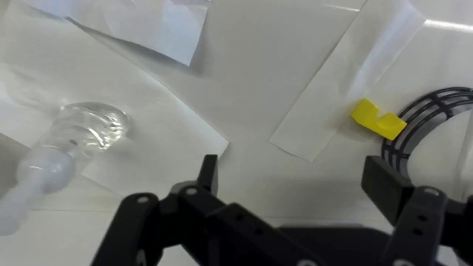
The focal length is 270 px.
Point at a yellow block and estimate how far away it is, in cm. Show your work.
Position in the image: (388, 126)
Edge pixels: (356, 107), (400, 132)
Size in pixels = √((400 − 356)² + (132 − 107)²) = 51 px
Real size ≈ 6.5 cm
Distance = focal length × real size ÷ size in pixels = 270 × 6.5 ÷ 51 = 34.4 cm
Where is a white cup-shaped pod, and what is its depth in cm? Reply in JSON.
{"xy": [89, 126], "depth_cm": 31.0}
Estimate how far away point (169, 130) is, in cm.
36.7
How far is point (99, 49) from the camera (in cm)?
30.7
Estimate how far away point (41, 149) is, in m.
0.257
